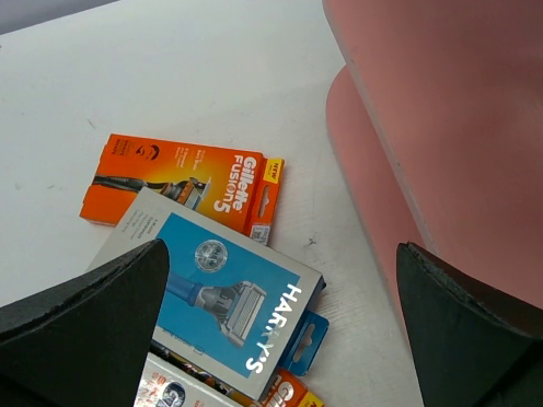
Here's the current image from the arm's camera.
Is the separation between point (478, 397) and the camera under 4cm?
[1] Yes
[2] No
[2] No
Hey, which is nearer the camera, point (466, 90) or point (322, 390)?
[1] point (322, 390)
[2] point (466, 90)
[2] point (466, 90)
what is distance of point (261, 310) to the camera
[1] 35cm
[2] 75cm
[1] 35cm
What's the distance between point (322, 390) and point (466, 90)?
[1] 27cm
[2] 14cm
[1] 27cm
